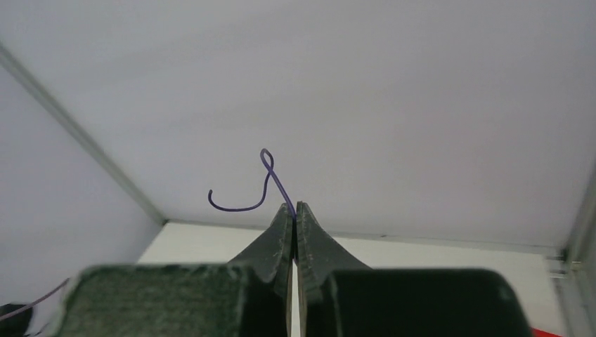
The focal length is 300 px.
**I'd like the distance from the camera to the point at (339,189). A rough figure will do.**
around 69 cm

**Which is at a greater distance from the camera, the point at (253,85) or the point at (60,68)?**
the point at (60,68)

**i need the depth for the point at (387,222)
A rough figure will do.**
around 72 cm

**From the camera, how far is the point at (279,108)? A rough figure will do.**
around 59 cm

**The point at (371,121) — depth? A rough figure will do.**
around 54 cm

